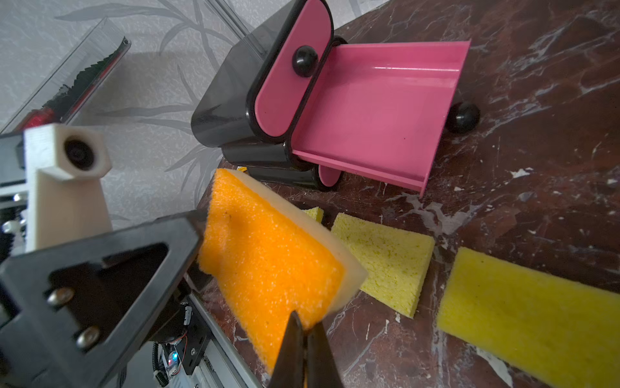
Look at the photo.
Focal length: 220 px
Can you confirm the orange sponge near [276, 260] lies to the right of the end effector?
No
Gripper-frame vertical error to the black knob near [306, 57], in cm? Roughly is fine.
The TCP, moving up or down in the tool frame to center on the black knob near [306, 57], needs to go 11 centimeters up.
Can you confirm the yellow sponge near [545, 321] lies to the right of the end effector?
Yes
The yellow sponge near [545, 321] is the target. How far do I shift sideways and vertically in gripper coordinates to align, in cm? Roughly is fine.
Move the gripper 17 centimeters right and 5 centimeters down.
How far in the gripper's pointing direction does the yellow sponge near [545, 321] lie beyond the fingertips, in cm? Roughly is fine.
4 centimeters in the pointing direction.
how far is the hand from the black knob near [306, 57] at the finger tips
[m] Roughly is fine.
About 0.24 meters straight-line.
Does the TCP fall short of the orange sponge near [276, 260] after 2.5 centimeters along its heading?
No
